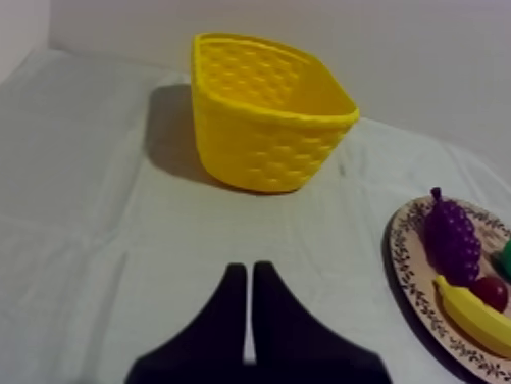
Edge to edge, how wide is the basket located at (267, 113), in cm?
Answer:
Probably around 18.0 centimeters.
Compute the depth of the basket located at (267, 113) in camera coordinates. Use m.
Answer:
About 0.375 meters from the camera.
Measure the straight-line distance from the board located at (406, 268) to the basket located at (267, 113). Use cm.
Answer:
About 22.6 centimeters, straight-line.
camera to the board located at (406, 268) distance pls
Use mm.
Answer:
406 millimeters or so.
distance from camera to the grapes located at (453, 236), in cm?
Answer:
Its depth is about 41.5 centimeters.
